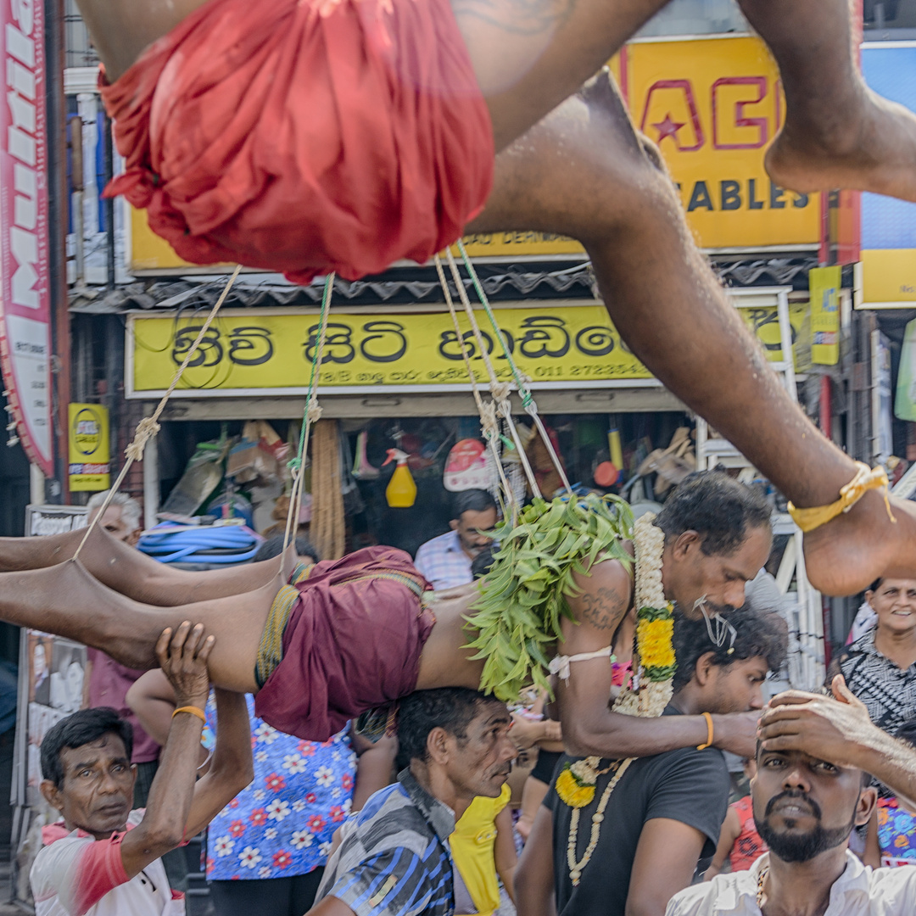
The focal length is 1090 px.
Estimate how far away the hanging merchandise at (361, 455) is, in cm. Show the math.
Endpoints: (366, 430), (359, 479)
Actual span ~ 31.1 cm
Span in pixels = sqrt((366 - 359)**2 + (479 - 430)**2) = 49 px
Distance = focal length * actual span / span in pixels = 1090 * 31.1 / 49 = 691.8 cm
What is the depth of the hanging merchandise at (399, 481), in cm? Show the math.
Endpoints: (397, 448), (402, 507)
Actual span ~ 37.0 cm
Span in pixels = sqrt((402 - 397)**2 + (507 - 448)**2) = 59 px
Distance = focal length * actual span / span in pixels = 1090 * 37.0 / 59 = 683.6 cm
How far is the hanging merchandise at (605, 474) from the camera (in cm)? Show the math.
Endpoints: (592, 474), (620, 474)
Actual span ~ 17.5 cm
Span in pixels = 620 - 592 = 28 px
Distance = focal length * actual span / span in pixels = 1090 * 17.5 / 28 = 681.2 cm
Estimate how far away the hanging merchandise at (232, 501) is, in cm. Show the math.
Endpoints: (205, 509), (253, 522)
Actual span ~ 30.9 cm
Span in pixels = sqrt((253 - 205)**2 + (522 - 509)**2) = 50 px
Distance = focal length * actual span / span in pixels = 1090 * 30.9 / 50 = 673.6 cm
